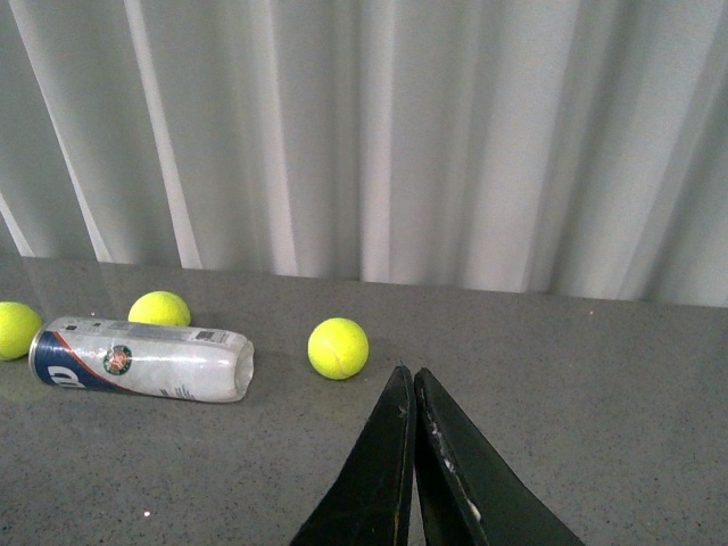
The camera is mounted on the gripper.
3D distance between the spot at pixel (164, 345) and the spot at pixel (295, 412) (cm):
15
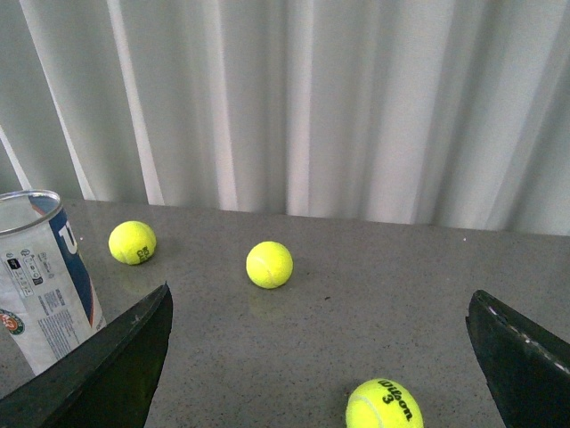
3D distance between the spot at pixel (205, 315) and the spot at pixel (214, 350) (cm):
6
